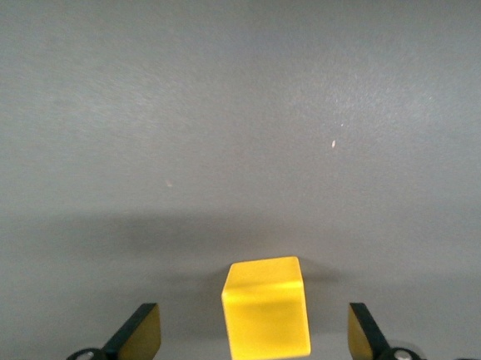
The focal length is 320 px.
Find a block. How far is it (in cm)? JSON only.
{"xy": [264, 309], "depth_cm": 18.9}
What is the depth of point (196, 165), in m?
0.230
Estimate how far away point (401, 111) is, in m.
0.225
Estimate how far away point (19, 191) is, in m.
0.233
